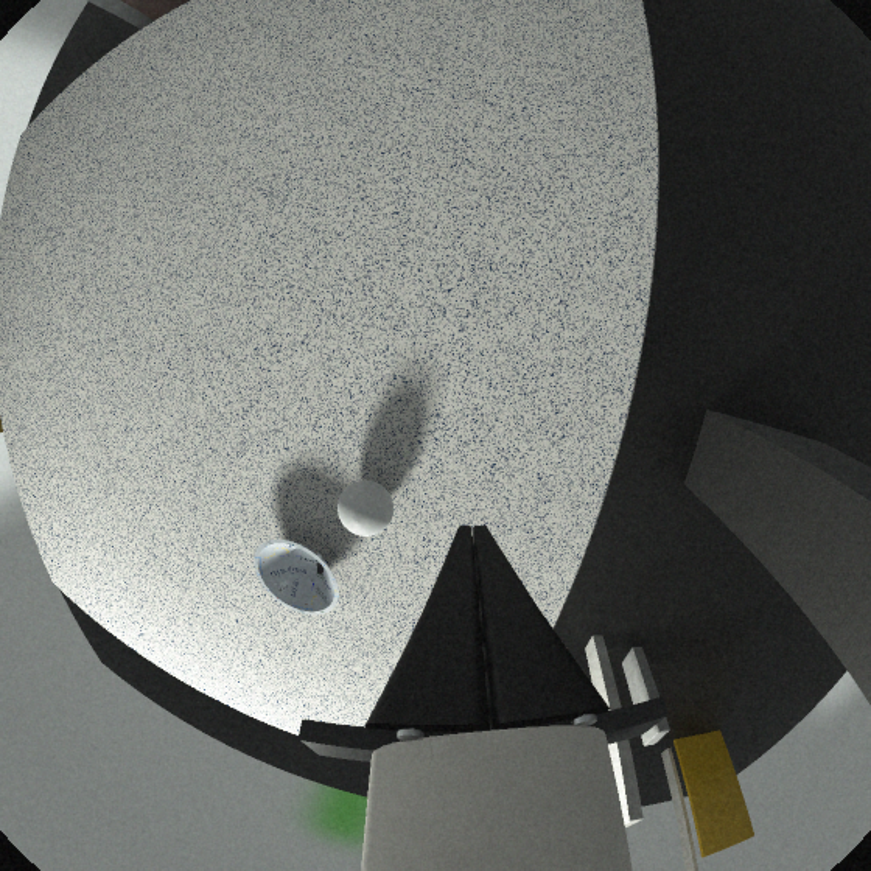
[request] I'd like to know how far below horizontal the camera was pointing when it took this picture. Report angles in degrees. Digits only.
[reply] 71
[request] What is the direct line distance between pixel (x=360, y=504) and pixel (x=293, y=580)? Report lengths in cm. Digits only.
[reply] 14.7
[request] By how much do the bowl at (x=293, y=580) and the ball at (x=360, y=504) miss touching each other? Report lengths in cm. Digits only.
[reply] 4.4
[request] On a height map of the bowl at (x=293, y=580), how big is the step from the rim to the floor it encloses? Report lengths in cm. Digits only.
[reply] 2.5
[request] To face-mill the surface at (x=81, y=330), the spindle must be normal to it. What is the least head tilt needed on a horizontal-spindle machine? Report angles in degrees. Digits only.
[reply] 90
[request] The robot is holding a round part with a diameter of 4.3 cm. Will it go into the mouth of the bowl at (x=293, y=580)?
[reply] yes
